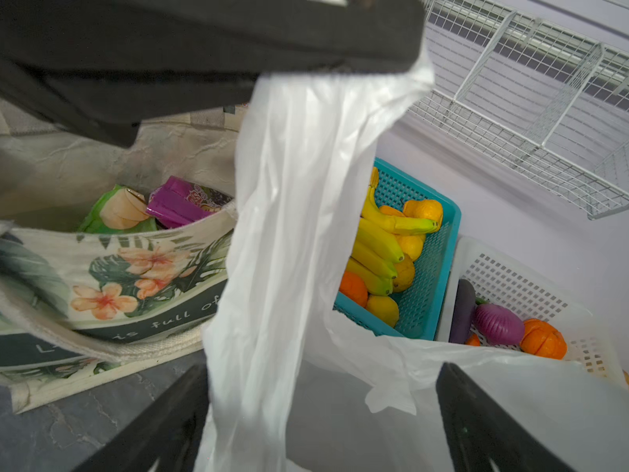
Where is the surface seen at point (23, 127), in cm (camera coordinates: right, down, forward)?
(-25.5, -9.0, 23.8)

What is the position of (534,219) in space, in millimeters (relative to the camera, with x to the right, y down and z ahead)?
(401, -28, 468)

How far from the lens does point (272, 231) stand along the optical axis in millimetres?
68

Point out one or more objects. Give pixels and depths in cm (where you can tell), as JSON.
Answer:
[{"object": "taut strip", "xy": [293, 245]}, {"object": "green packet", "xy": [117, 212], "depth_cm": 27.6}, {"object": "purple packet", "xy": [186, 201], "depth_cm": 28.8}, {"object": "cream canvas tote", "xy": [105, 286], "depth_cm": 20.1}]

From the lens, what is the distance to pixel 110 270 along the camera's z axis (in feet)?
0.614

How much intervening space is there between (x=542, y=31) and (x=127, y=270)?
0.527 metres

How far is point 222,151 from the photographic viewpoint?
0.341m

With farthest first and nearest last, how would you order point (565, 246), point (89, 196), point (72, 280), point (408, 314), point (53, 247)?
point (565, 246), point (408, 314), point (89, 196), point (72, 280), point (53, 247)

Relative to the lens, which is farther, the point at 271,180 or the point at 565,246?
the point at 565,246

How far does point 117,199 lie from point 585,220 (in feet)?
2.197

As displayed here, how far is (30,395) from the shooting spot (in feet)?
0.973

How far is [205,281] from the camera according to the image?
0.262 m

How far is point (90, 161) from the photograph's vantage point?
27.9 centimetres

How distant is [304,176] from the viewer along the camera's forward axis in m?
0.065

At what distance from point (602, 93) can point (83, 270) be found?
59.9 cm

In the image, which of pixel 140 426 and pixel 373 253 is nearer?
pixel 140 426

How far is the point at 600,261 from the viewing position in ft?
1.434
